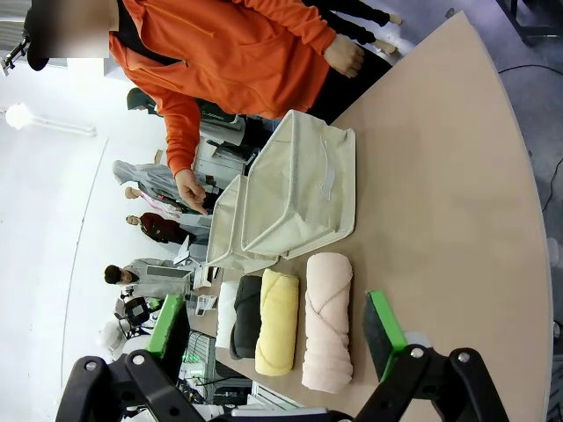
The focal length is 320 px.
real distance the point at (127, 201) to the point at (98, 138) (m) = 1.22
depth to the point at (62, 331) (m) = 3.88
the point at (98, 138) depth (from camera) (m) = 4.69
